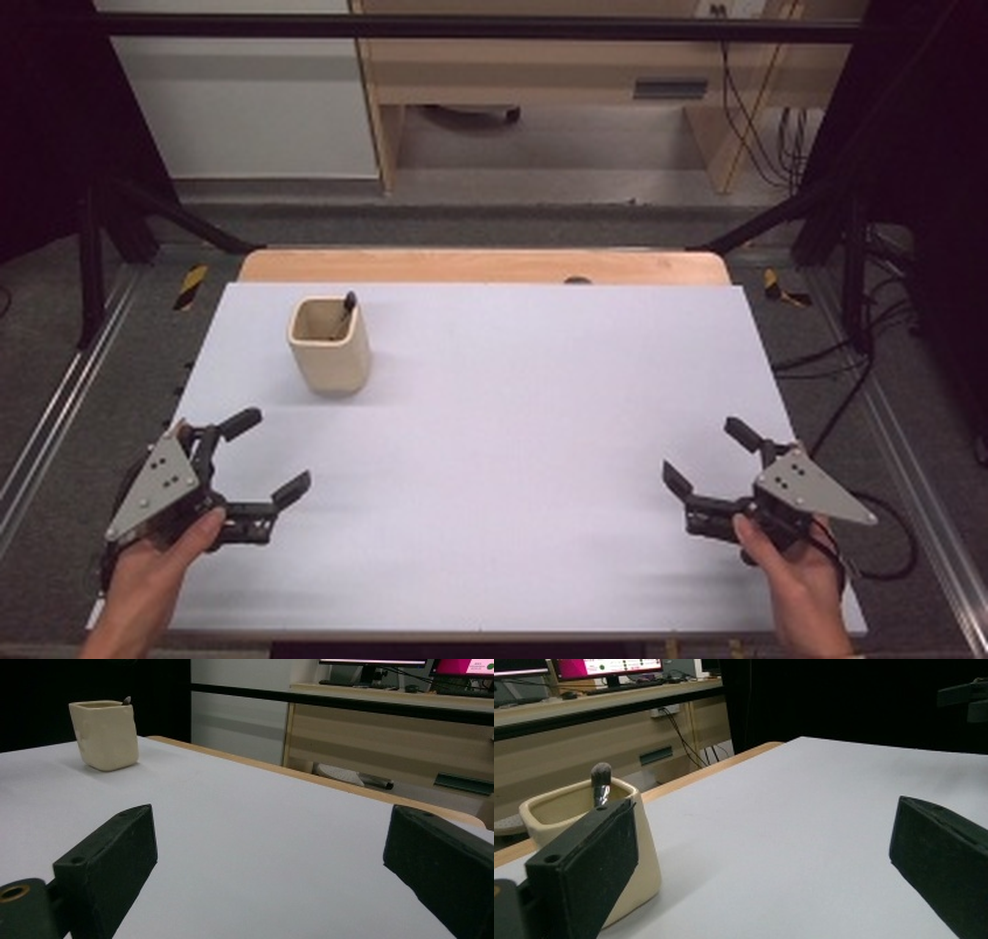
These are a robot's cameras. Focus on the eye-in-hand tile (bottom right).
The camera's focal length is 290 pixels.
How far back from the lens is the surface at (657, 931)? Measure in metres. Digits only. 0.238
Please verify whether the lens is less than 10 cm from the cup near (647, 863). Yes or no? no
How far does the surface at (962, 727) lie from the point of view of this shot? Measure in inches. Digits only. 35.4
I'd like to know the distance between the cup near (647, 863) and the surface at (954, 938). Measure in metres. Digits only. 0.247
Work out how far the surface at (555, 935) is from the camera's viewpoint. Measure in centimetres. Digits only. 6.1
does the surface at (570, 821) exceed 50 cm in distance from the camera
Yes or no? no
